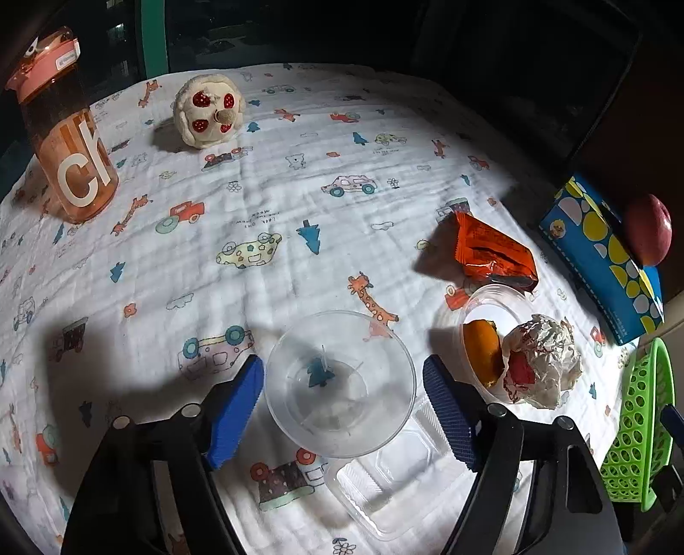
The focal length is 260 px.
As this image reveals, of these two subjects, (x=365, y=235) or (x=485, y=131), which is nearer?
(x=365, y=235)

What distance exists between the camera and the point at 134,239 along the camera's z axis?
0.170 meters

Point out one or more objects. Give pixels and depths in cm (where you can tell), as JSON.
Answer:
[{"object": "pink bottle", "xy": [64, 141]}, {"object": "clear plastic cup", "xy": [340, 384]}, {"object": "clear bowl", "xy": [491, 307]}, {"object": "small plush toy", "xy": [209, 111], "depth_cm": 19.2}, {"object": "clear plastic tray", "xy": [384, 486]}, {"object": "orange wrapper", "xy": [491, 252], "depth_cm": 18.6}]

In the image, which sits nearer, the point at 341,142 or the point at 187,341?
the point at 187,341

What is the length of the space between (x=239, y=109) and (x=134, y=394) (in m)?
0.283

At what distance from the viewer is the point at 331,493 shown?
0.117m

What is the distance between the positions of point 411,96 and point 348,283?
1.529ft

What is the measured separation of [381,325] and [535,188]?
0.382 meters

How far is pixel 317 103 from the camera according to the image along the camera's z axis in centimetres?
32.2

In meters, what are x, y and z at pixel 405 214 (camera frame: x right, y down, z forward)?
(0.058, -0.069, 0.227)

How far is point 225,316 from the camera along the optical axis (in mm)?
157

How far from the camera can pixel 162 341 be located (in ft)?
0.462

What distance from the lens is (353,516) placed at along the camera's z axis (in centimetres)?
11.0

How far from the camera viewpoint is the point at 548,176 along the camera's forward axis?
0.371m

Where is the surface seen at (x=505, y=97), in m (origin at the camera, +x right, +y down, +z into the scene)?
(0.376, -0.443, 0.392)

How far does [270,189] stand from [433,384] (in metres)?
0.199

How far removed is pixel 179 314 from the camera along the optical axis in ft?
0.496

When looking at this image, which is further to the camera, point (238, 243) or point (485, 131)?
point (485, 131)
